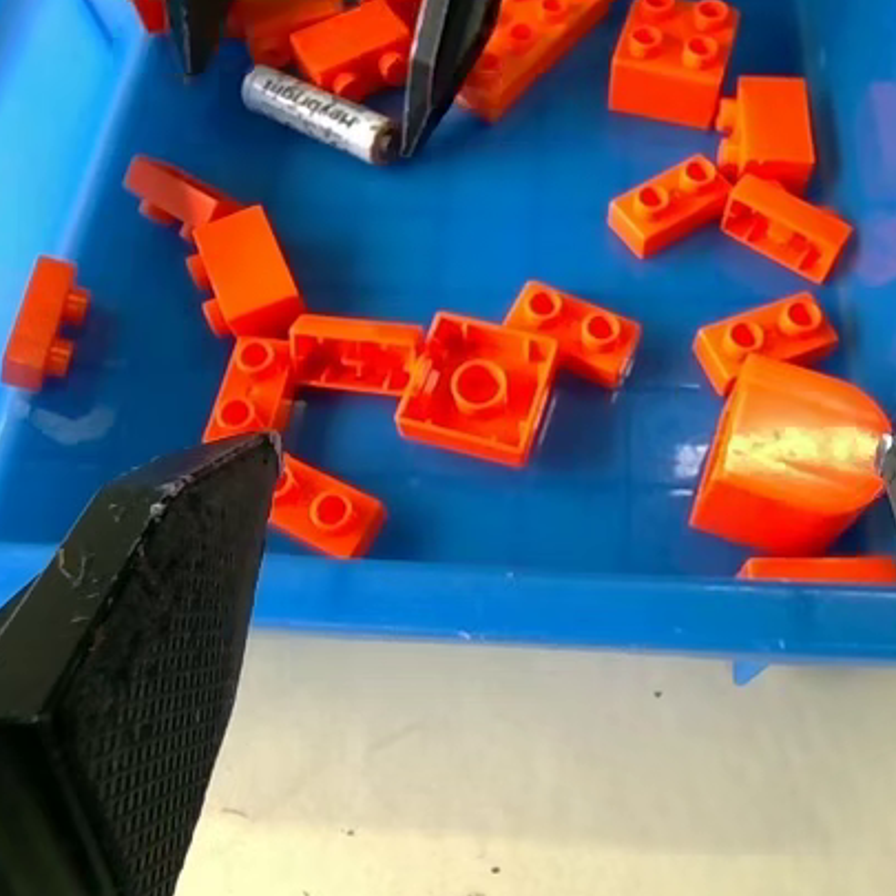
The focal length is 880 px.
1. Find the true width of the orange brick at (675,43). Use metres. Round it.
0.03
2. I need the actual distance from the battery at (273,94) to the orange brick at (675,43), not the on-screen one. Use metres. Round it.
0.11
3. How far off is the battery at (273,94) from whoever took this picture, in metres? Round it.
0.23
